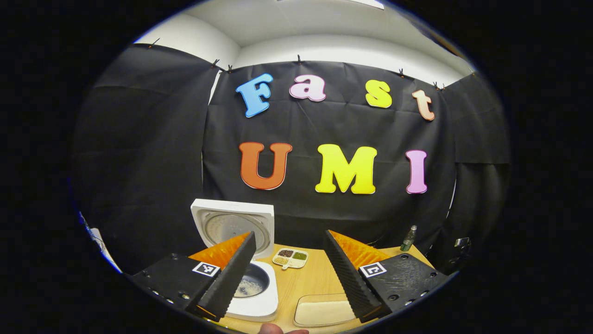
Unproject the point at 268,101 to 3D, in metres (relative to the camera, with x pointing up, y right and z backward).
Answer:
(0.459, -0.168, -0.795)

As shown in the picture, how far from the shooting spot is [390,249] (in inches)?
22.42

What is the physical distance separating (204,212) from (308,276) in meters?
0.471

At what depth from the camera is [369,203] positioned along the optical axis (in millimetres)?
720

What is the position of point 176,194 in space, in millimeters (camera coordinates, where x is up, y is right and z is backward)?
(-157, -653, -602)

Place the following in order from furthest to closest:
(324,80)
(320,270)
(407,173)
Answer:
(324,80)
(407,173)
(320,270)

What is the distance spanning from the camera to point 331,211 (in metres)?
0.745

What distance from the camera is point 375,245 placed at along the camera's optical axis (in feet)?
2.288

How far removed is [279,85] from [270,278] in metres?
1.052

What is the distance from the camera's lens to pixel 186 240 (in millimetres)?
602

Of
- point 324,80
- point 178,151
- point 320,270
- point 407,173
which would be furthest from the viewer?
point 324,80

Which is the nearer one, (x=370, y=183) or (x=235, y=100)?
(x=370, y=183)

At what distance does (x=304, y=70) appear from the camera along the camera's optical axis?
756 millimetres

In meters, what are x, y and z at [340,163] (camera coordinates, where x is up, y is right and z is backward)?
(0.029, 0.235, -0.759)

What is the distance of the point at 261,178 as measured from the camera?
80.0 centimetres

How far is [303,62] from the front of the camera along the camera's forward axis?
2.463ft

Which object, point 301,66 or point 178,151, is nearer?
point 178,151

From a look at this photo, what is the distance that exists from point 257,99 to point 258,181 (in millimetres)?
563

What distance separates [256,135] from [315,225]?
660 mm

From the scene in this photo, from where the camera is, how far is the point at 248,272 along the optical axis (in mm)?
364

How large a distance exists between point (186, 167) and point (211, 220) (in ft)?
1.806

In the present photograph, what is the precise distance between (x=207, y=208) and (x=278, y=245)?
1.744 ft

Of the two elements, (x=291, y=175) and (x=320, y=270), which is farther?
(x=291, y=175)
